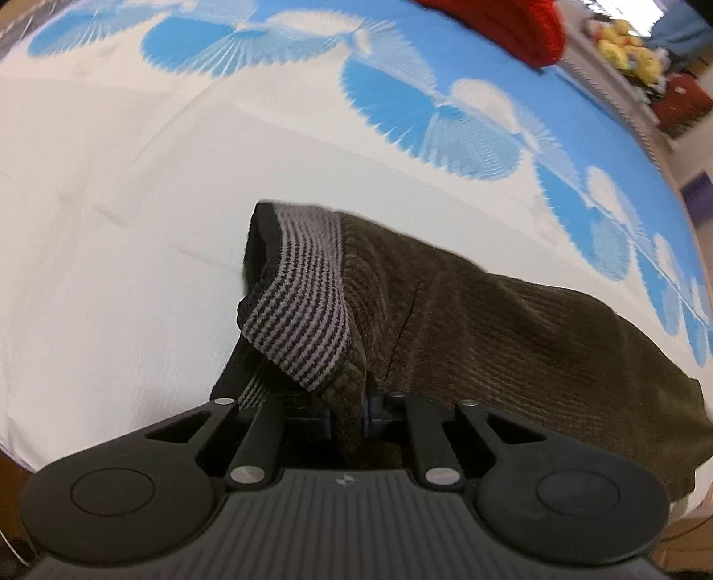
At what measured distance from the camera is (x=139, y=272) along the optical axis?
0.663 ft

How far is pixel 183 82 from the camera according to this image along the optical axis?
0.887 feet

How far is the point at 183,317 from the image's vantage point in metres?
0.203

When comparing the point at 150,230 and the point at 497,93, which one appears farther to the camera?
the point at 497,93

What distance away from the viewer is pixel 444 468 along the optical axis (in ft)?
0.201

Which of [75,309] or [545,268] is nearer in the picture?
[75,309]

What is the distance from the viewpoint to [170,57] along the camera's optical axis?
0.278 meters

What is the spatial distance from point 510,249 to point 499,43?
2.173 ft

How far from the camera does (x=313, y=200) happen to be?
10.56 inches

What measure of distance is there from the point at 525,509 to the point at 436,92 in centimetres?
48.4

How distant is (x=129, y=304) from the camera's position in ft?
0.631

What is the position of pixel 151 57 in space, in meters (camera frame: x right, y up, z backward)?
(-0.240, 0.290, -0.271)

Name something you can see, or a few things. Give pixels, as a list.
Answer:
- grey-and-black striped waistband (303,312)
- red knitted garment (503,26)

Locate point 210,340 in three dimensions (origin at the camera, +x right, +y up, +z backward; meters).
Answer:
(-0.091, -0.029, -0.205)

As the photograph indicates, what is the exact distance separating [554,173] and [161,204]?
0.527m

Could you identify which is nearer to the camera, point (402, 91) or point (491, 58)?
point (402, 91)

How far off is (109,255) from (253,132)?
0.553ft

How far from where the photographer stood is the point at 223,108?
0.272m
